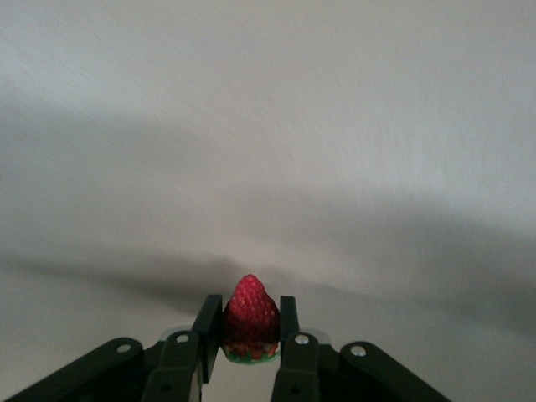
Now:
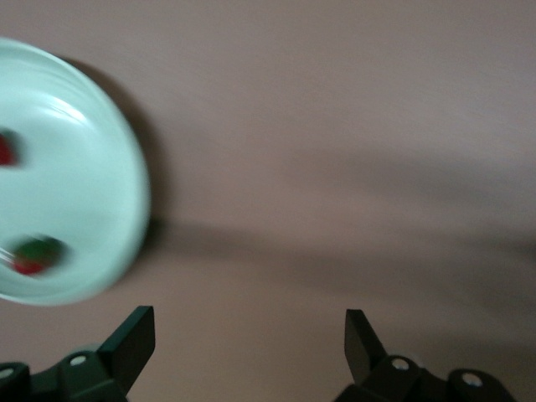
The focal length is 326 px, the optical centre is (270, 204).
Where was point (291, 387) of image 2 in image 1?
out of view
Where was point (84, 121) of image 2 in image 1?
out of view
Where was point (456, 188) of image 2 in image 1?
[91, 120]
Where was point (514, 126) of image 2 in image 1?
[170, 34]
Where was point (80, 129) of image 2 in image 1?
out of view
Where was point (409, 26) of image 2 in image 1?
out of view
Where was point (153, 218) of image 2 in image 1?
out of view
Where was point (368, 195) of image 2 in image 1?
out of view
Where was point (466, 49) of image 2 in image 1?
out of view
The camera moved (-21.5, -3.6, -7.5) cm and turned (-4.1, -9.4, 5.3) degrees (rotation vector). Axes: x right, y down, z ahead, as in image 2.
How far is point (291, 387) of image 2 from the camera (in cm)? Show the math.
Same point in image 1: out of view, so can't triangulate
Depth by eye ≈ 30.2 cm
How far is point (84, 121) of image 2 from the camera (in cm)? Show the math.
Same point in image 1: out of view, so can't triangulate
Depth by eye ≈ 24.7 cm
